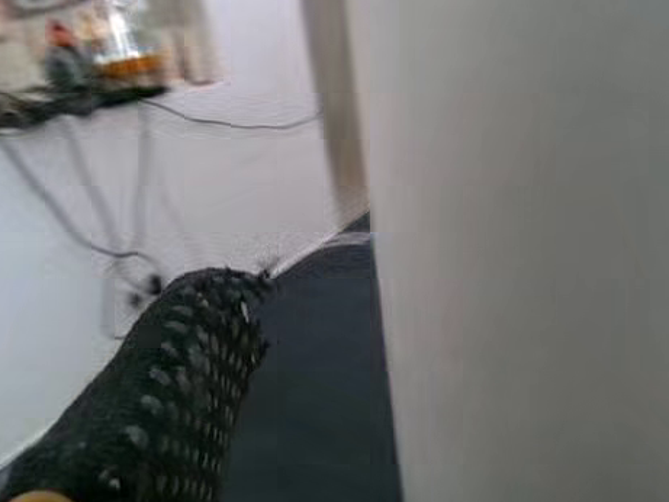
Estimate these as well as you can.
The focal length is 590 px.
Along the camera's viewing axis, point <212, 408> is 0.073 meters out.
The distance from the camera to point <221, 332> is 0.079 meters.
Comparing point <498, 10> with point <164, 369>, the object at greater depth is point <164, 369>.
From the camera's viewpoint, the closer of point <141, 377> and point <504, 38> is point <504, 38>.
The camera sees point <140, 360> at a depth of 0.070 meters.
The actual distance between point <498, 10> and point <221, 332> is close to 0.053 meters.
